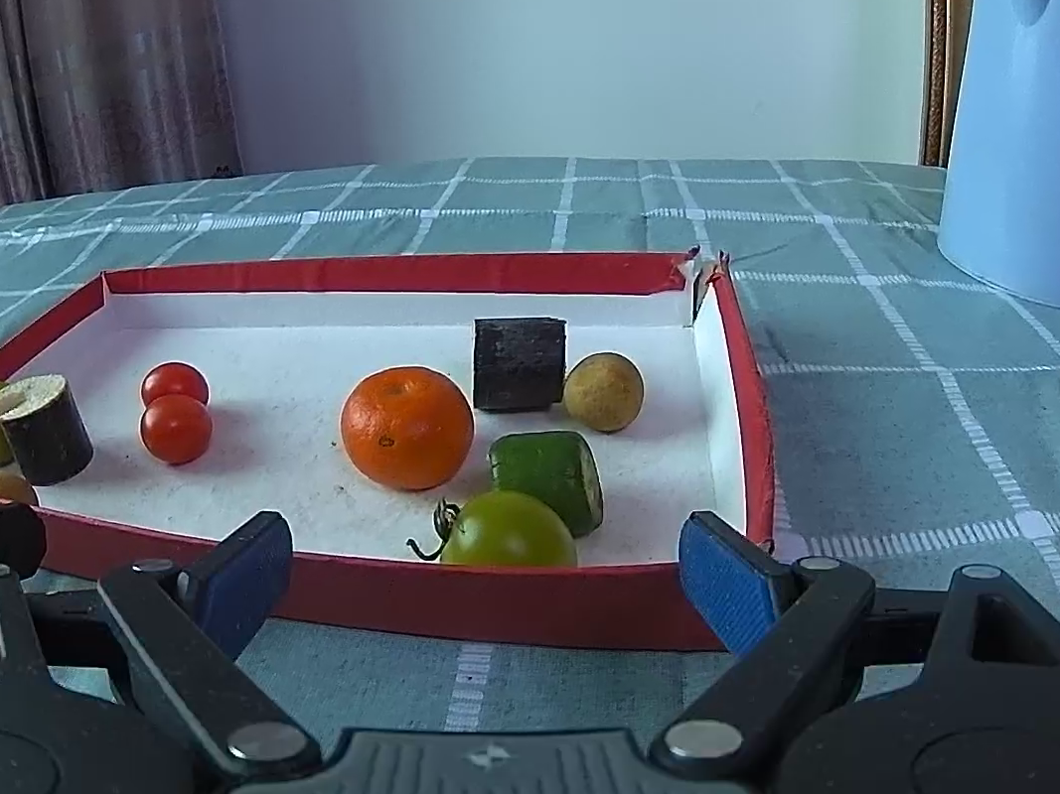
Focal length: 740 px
- Compute the position of the dark cylindrical chunk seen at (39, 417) relative to the camera in mm. Axis convention: x right, y up, z backward.
= -173, -27, -248
